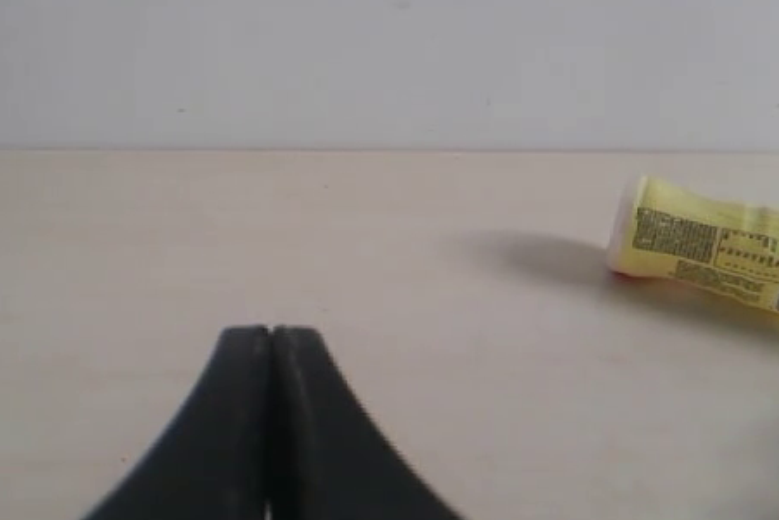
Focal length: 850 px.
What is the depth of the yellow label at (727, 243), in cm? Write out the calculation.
Actual size ≈ 5.4 cm
Endpoints: (716, 291), (738, 204)
Size in pixels = √((738 − 716)² + (291 − 204)²) = 90 px
Depth = focal length × actual size ÷ size in pixels = 850 × 5.4 ÷ 90 = 51.0 cm
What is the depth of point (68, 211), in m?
0.618
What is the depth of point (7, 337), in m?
0.480
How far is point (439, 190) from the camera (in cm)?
65.9
